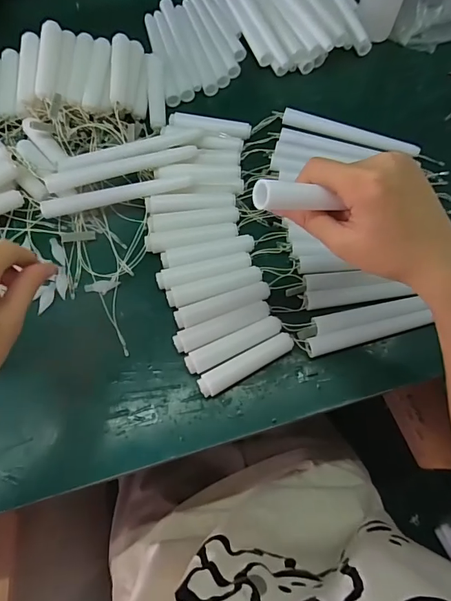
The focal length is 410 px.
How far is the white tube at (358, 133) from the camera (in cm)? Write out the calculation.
Edge pixels: (283, 116), (420, 151)
Actual size ≈ 15.4 cm
Size in the image = √((420 - 283)² + (151 - 116)²) = 141 px
Depth = focal length · actual size / size in the image = 410 · 15.4 / 141 = 44.8 cm
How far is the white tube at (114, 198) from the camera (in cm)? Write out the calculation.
Edge pixels: (40, 211), (192, 180)
Actual size ≈ 15.3 cm
Size in the image = √((192 - 40)² + (211 - 180)²) = 155 px
Depth = focal length · actual size / size in the image = 410 · 15.3 / 155 = 40.5 cm
